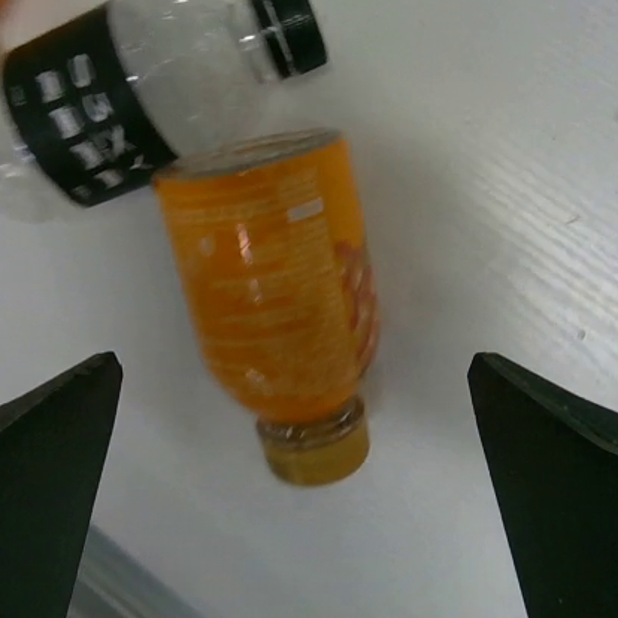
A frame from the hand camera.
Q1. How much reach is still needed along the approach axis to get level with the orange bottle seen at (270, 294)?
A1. 26mm

